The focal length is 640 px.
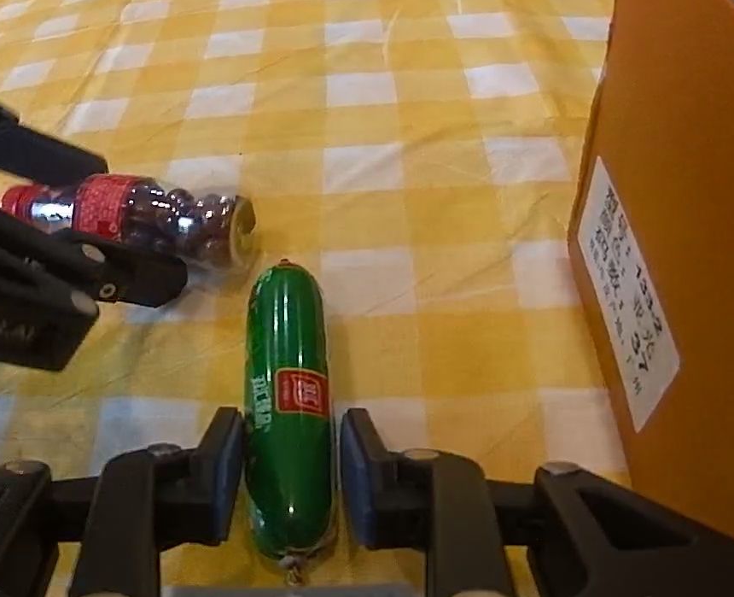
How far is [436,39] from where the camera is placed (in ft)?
0.983

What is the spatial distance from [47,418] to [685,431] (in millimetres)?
172

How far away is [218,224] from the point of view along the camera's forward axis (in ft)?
0.622

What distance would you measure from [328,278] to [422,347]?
0.132 feet

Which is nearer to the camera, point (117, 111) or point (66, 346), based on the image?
point (66, 346)

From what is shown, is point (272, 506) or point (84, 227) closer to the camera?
point (272, 506)

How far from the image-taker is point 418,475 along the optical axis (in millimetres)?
101

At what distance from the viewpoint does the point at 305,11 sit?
326mm

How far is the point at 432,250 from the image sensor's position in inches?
8.32

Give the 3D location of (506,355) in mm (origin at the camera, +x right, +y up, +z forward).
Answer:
(41, -17, 184)

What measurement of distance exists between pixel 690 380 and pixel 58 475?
16.3 centimetres

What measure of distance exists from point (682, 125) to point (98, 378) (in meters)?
0.171

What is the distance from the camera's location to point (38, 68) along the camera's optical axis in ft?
1.033

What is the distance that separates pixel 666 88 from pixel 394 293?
107 mm

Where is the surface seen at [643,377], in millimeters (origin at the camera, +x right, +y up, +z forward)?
(68, -20, 147)

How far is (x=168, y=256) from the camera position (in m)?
0.188

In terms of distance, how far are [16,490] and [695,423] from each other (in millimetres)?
124

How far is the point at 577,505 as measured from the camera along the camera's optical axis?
83 mm

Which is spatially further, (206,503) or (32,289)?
(32,289)

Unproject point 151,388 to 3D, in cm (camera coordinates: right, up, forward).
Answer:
(-6.3, -2.7, 18.1)

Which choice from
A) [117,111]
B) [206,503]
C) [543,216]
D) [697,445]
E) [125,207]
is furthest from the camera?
[117,111]

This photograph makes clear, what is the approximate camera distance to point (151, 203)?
0.189 m

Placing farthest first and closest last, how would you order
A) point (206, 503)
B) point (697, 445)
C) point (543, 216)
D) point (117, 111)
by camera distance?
point (117, 111), point (543, 216), point (697, 445), point (206, 503)
